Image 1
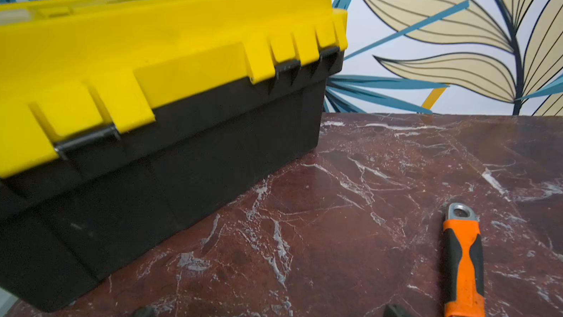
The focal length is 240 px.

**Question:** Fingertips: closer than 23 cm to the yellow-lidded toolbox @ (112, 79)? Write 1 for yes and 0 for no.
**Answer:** 1

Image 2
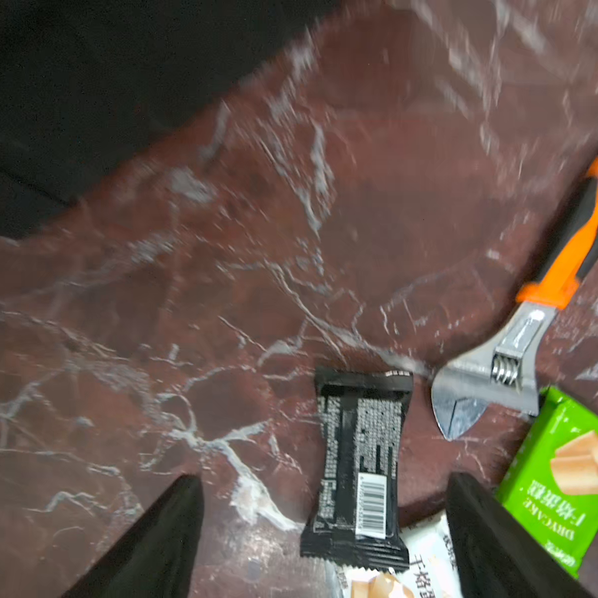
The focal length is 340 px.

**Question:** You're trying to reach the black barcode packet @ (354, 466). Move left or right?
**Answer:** Right

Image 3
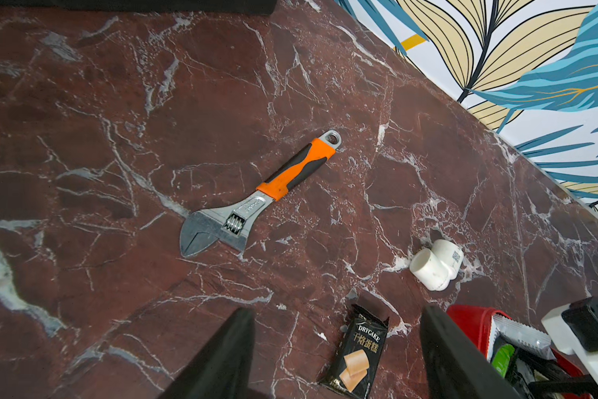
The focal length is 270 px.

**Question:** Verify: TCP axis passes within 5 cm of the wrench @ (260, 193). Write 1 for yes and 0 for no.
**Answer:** 0

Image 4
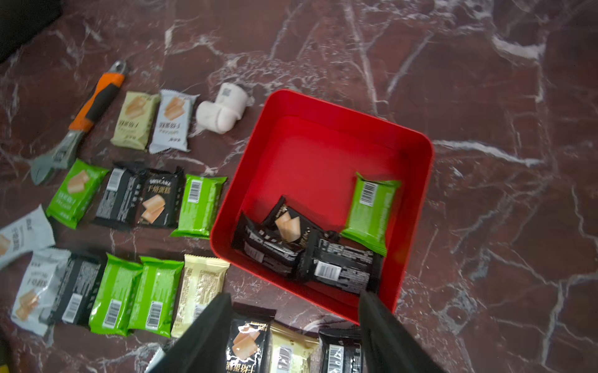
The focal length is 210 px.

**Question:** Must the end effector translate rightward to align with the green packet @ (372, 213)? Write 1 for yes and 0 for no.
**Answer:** 1

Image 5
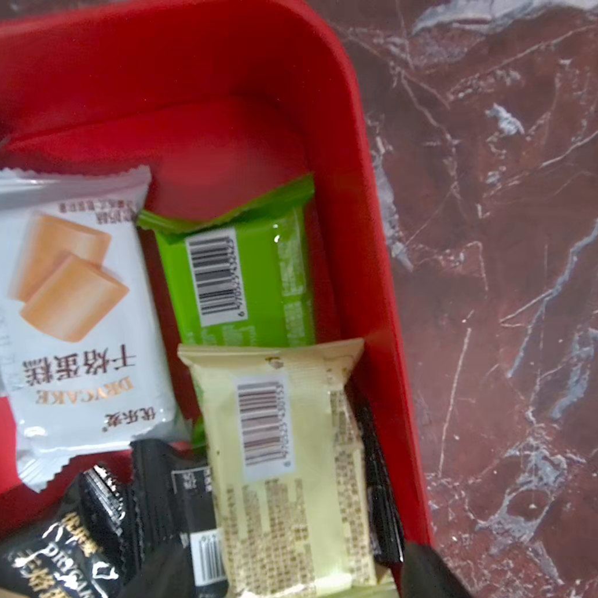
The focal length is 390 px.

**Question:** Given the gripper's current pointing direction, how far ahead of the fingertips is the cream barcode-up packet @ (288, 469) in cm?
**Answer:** 1.9 cm

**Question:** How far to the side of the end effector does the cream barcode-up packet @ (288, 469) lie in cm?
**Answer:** 0.2 cm left

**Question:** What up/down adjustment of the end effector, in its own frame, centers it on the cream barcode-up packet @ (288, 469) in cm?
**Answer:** 1.0 cm up

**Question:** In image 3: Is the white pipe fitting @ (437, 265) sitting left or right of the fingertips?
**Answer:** Right

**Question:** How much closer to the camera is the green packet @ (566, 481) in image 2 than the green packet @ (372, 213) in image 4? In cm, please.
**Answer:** 7.1 cm

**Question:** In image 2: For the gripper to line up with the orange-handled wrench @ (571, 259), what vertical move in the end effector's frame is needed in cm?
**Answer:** 2.2 cm up

